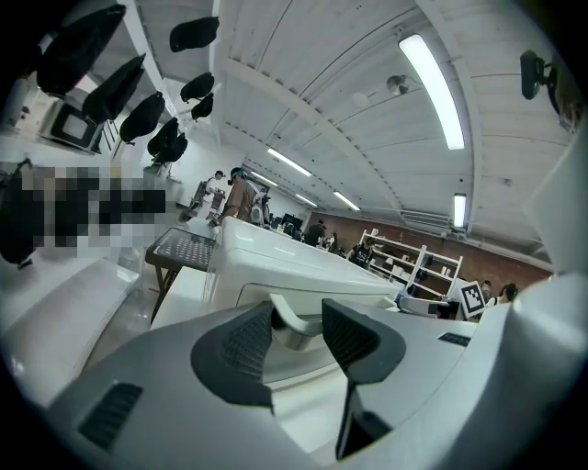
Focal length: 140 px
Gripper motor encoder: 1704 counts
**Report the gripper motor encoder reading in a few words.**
1704 counts

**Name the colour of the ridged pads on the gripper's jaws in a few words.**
Black or dark grey

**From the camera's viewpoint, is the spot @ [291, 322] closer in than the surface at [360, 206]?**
Yes.

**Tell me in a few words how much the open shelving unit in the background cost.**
Can't tell from the photo

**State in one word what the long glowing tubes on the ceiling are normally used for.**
Lighting

